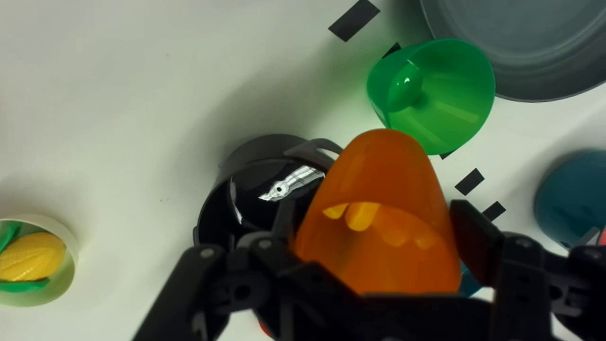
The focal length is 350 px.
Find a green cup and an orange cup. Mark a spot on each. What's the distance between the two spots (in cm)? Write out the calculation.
Green cup: at (430, 86), depth ~ 29.2 cm
Orange cup: at (375, 232), depth ~ 19.5 cm
Gap in the image plane ~ 12.4 cm
Depth gap = 29.2 - 19.5 = 9.7 cm
Distance = sqrt(gap in the image plane**2 + depth gap**2) = sqrt(12.4**2 + 9.7**2) = 15.7 cm
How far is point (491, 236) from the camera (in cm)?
12.8
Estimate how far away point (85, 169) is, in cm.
29.2
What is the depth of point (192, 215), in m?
0.323
